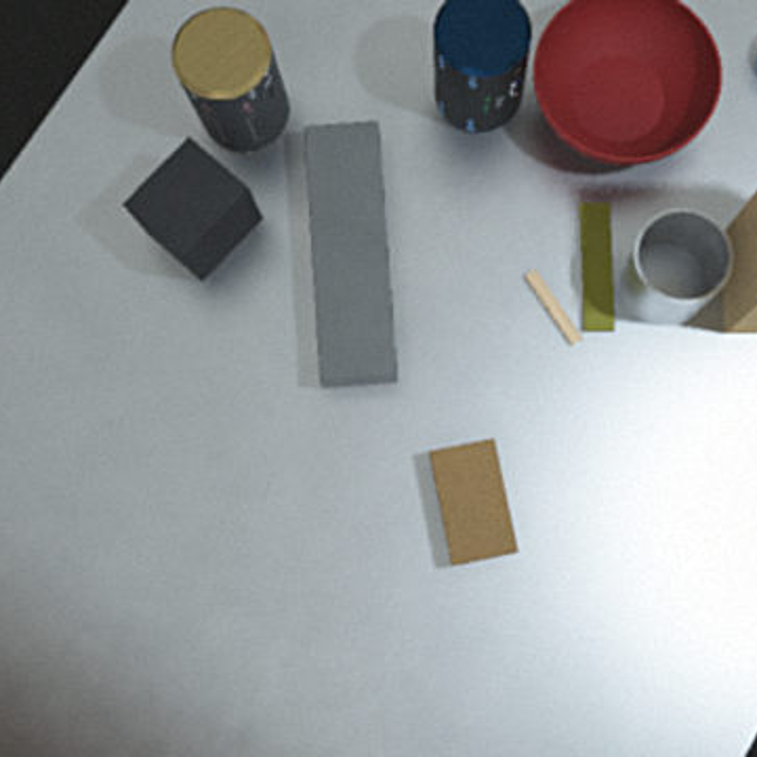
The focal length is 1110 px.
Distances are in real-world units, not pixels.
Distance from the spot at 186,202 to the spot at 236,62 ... 11.1 cm
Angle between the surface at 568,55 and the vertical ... 48 degrees
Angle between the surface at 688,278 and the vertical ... 90 degrees
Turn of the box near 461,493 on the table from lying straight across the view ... 79 degrees
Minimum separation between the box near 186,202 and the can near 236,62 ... 2.2 cm
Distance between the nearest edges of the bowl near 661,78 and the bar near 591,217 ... 3.4 cm
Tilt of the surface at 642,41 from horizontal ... 40 degrees
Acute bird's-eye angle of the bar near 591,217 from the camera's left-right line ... 90 degrees
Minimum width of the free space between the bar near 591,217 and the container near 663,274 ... 0.6 cm
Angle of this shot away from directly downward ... 11 degrees
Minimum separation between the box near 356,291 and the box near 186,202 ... 4.0 cm
